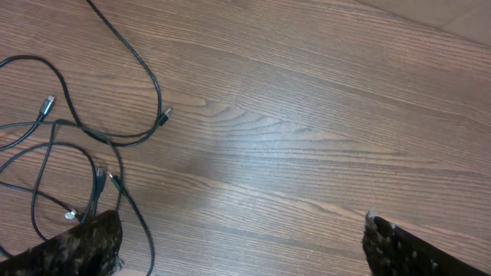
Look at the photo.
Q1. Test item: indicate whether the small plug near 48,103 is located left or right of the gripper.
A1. left

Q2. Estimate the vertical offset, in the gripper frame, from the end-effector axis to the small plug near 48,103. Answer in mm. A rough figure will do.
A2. down 43mm

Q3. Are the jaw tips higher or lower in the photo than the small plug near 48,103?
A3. lower

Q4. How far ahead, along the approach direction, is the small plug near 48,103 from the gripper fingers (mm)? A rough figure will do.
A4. about 280mm

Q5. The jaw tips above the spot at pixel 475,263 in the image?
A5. yes

